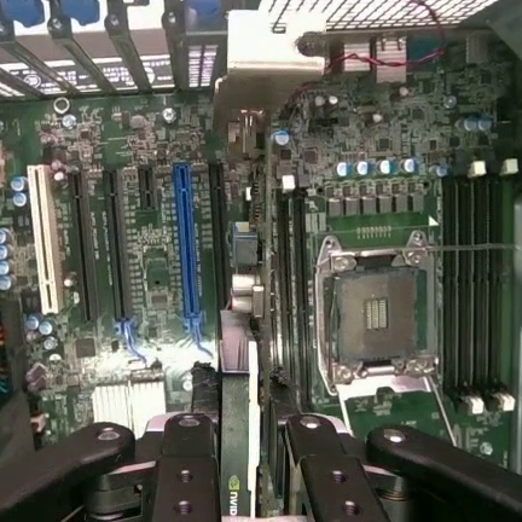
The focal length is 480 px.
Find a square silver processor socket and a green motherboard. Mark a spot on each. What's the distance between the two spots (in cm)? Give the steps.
Square silver processor socket: pixel (373, 311), depth ~ 30.0 cm
Green motherboard: pixel (383, 214), depth ~ 29.4 cm
Gap in the image plane ~ 6.1 cm
Depth gap = 30.0 - 29.4 = 0.6 cm
Straight-line distance = sqrt(gap in the image plane**2 + depth gap**2) = sqrt(6.1**2 + 0.6**2) = 6.1 cm
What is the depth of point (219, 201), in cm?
28.0
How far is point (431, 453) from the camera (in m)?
0.09
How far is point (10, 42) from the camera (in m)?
0.17
